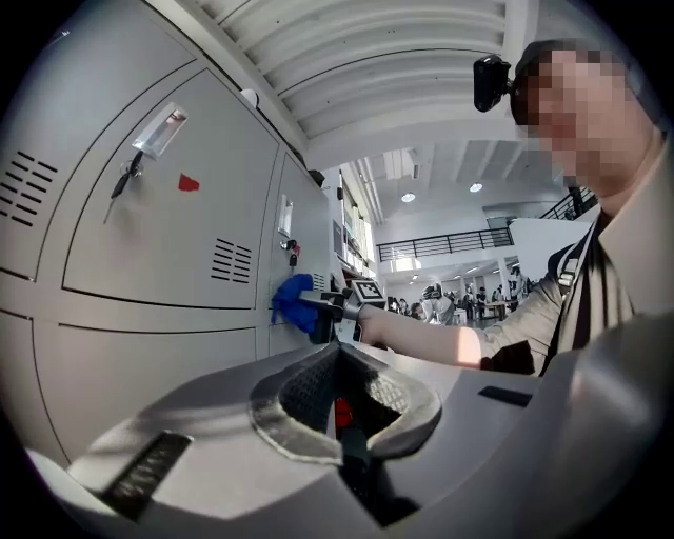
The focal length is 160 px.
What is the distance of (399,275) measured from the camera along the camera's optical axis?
5541 mm

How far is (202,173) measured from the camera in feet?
0.564

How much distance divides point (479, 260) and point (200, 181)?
6.884m

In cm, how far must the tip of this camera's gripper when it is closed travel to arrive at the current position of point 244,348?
20.1

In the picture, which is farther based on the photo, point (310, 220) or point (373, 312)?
point (310, 220)

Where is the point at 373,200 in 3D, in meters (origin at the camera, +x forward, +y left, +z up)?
(4.630, -1.146, 2.094)

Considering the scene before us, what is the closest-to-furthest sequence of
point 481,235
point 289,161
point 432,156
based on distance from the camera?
1. point 289,161
2. point 432,156
3. point 481,235

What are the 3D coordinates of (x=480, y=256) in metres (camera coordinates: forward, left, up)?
(4.535, -5.177, 0.420)

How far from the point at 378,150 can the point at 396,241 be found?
4.757 metres

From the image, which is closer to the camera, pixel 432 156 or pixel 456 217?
pixel 432 156

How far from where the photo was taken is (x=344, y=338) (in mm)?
273

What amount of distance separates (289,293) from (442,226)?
250.23 inches

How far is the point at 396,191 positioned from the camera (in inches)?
186.34

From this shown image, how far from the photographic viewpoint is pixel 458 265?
16.088 feet

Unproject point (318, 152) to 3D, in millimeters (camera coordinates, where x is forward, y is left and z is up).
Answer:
(1191, 153, 1004)

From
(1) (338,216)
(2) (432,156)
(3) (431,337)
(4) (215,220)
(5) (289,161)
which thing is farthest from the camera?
(2) (432,156)

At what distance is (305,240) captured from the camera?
0.447m

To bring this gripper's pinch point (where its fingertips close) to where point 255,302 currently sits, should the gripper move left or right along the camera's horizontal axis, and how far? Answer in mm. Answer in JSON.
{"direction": "left", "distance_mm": 148}

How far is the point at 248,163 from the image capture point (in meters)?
0.256

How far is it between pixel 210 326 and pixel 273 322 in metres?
0.126

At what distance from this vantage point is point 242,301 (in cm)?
23.1

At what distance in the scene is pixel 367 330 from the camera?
290mm

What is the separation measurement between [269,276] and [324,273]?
0.862 feet

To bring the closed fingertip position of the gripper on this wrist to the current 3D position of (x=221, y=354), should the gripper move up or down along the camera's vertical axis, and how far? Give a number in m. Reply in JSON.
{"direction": "down", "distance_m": 0.068}

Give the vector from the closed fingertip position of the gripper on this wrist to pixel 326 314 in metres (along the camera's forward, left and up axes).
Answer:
(0.220, 0.028, -0.045)

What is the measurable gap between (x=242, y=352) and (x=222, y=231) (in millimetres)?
191
